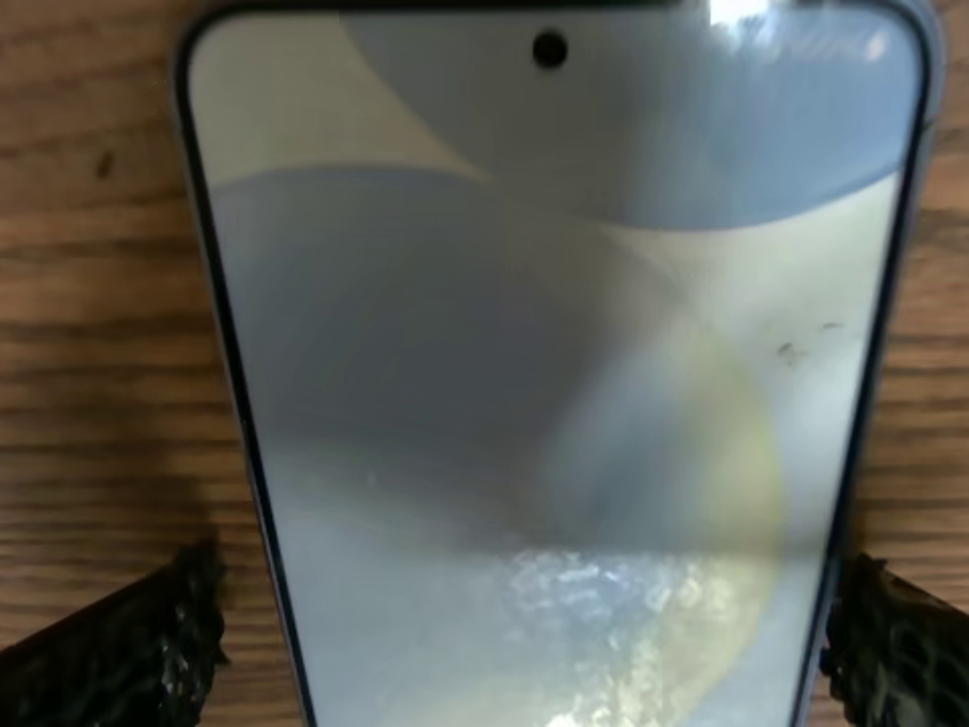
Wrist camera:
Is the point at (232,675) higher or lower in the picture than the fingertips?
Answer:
lower
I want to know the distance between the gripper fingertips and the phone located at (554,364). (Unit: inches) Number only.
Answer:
1.5
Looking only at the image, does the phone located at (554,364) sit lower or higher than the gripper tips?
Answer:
higher
